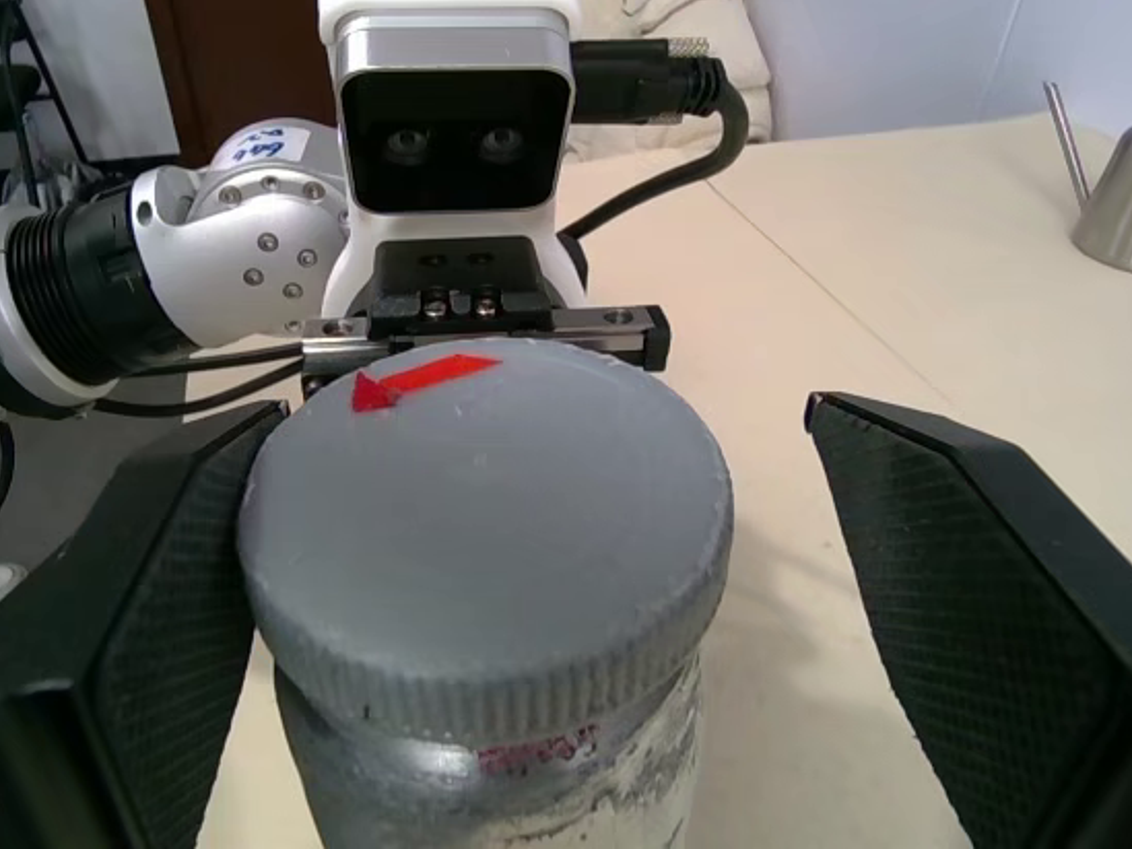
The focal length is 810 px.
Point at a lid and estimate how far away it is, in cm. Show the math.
Pixel: (487, 559)
Edge pixels: (240, 541), (728, 541)
Size in the image = 728 − 240 = 488 px
Actual size ≈ 4.7 cm
Distance = focal length × actual size ÷ size in the image = 810 × 4.7 ÷ 488 = 7.8 cm
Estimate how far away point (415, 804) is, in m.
0.07
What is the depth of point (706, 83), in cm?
18.1
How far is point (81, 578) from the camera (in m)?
0.06
